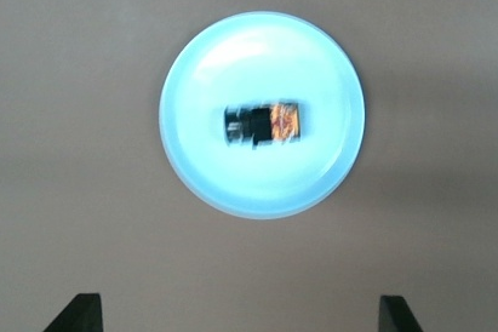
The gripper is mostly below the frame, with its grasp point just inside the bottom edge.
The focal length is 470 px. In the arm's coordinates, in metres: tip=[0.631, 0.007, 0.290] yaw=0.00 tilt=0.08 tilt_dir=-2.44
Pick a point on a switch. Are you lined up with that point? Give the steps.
Switch: pixel (267, 124)
Spot straight below the gripper: (278, 166)
Error right in the image ≈ -0.008 m
Error up in the image ≈ 0.043 m
Image right, in the arm's axes = (cos(yaw), sin(yaw)) = (cos(0.00), sin(0.00)) = (1.000, 0.000)
Image up, in the arm's axes = (-sin(yaw), cos(yaw)) = (0.000, 1.000)
Move = error right * image right + error up * image up = -0.008 * (1.000, 0.000) + 0.043 * (0.000, 1.000) = (-0.008, 0.043) m
New position = tip + move = (0.631, 0.007) + (-0.008, 0.043) = (0.623, 0.050) m
Distance to move = sqrt((-0.008)^2 + 0.043^2) = 0.044 m
Lined up (within 0.02 m)? 0.044 >= 0.02, so no
